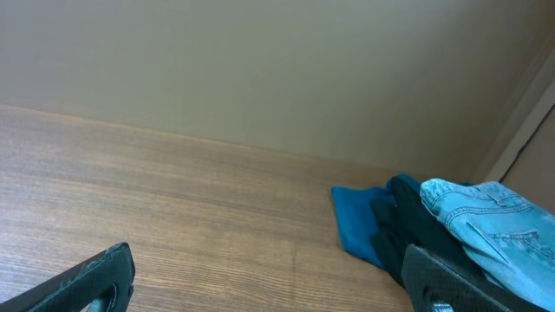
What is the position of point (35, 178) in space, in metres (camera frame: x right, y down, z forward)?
(-0.340, 0.033, 0.397)

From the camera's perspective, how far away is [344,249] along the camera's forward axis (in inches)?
15.15

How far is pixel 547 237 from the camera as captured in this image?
39.4 cm

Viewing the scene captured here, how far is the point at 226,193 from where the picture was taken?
0.453 meters

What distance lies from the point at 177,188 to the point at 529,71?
2.316ft

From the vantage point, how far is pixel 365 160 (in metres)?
0.651

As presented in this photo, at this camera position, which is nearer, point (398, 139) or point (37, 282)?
point (37, 282)

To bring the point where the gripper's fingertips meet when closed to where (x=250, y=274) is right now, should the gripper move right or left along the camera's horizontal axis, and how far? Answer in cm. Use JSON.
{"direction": "left", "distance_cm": 2.8}

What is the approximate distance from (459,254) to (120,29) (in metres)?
0.655

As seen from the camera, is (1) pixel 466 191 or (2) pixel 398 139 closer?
(1) pixel 466 191

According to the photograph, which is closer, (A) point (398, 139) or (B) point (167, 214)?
(B) point (167, 214)

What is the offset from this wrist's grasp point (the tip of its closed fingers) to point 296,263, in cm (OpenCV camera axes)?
(2.7, 9.9, 25.3)

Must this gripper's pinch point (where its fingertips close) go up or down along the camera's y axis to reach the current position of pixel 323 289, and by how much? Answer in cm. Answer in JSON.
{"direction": "down", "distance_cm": 11.9}

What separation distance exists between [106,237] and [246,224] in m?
0.172

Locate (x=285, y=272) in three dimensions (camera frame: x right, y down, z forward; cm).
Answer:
(1.3, 13.8, 33.0)

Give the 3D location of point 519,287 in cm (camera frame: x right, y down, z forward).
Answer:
(28.1, 15.2, 32.1)

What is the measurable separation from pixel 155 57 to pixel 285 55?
0.824 feet

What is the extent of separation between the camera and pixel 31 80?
561mm

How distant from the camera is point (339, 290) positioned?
32.1 cm

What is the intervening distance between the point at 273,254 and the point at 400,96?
1.389 feet

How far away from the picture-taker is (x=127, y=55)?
21.22 inches

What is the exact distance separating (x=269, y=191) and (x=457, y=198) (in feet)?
0.947

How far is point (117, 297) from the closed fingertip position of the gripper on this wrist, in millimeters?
49

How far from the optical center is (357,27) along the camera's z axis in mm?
516

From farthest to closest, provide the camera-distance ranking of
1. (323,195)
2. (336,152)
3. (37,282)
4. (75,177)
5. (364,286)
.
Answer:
(336,152), (323,195), (75,177), (364,286), (37,282)

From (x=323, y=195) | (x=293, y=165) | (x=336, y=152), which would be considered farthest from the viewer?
(x=336, y=152)

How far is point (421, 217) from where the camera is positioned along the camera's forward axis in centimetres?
39.7
